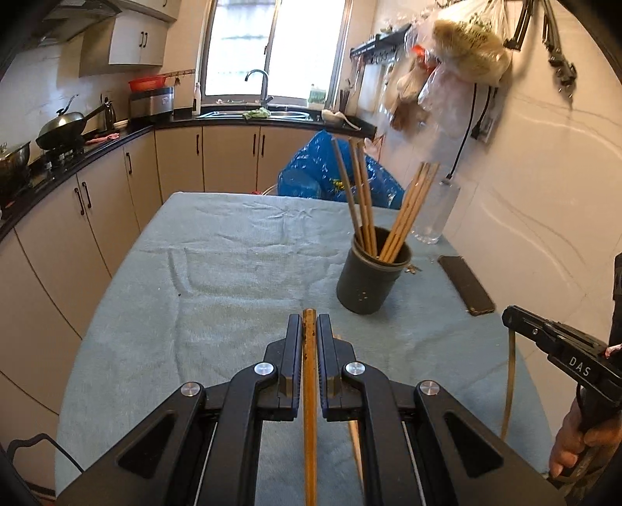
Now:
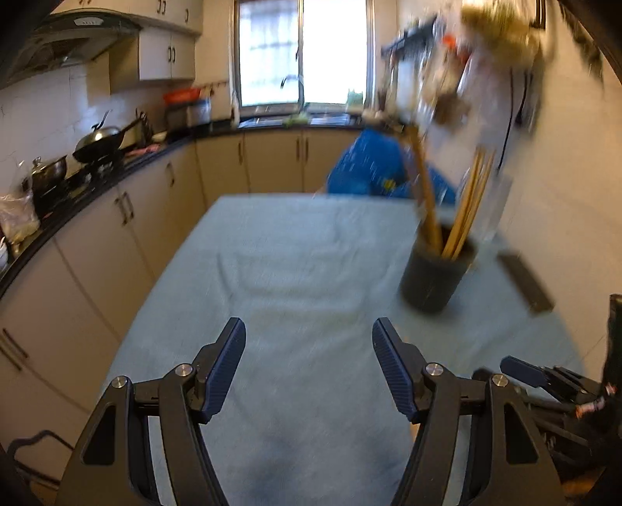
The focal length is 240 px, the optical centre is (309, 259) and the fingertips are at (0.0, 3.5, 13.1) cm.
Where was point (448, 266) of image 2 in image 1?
[383, 270]
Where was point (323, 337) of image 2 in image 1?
[264, 333]
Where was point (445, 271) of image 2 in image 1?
[377, 275]
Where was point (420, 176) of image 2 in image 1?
[362, 183]
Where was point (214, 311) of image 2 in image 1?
[165, 308]
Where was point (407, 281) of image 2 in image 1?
[343, 282]
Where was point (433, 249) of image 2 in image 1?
[369, 253]
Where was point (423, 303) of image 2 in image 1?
[357, 304]
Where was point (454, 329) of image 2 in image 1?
[388, 328]
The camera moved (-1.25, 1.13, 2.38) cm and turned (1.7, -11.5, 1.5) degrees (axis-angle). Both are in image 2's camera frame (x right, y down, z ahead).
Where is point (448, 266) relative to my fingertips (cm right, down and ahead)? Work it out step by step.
Match in image 1: (383, 270)
Lens distortion: too large to triangulate
Depth ≈ 23.0 cm
Right of the camera ≈ 15.1 cm
Down from the camera ≈ 0.8 cm
Offset = (right, down, depth) − fingertips = (15.1, 0.8, 23.0) − (0.0, 3.5, 13.1) = (15.1, -2.7, 9.9) cm
Between the fingers? no
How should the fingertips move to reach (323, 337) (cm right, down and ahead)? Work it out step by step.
Match in image 1: (264, 333)
Lens distortion: small
Corrected for the turn = (264, 333) rotated by (-1.7, 11.5, -1.5) degrees = (315, 340)
Shift in x = 315 − 323 = -8 px, too small to triangulate
Depth ≈ 26.2 cm
Right of the camera ≈ 1.6 cm
Down from the camera ≈ 8.8 cm
Offset = (right, down, depth) − fingertips = (1.6, 8.8, 26.2) − (0.0, 3.5, 13.1) = (1.6, 5.3, 13.1) cm
Between the fingers? no
